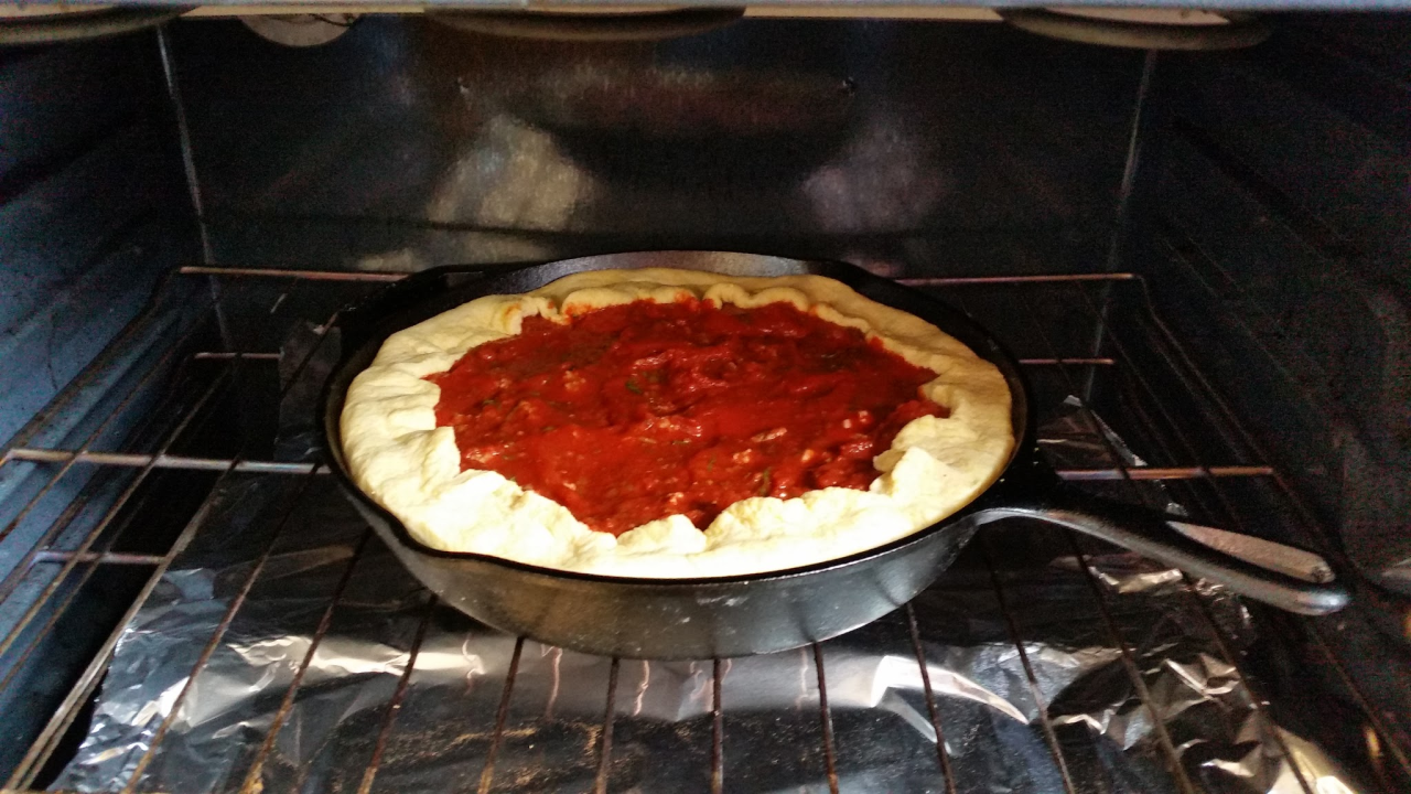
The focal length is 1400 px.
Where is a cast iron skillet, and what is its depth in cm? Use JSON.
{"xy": [775, 591], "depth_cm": 45.8}
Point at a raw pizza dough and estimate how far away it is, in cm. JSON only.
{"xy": [669, 546], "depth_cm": 48.9}
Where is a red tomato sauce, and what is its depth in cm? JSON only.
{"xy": [678, 407], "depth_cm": 58.1}
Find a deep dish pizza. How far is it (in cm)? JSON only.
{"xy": [675, 427], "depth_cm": 56.5}
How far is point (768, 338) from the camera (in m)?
0.63
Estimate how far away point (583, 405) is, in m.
0.58
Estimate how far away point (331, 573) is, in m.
0.60
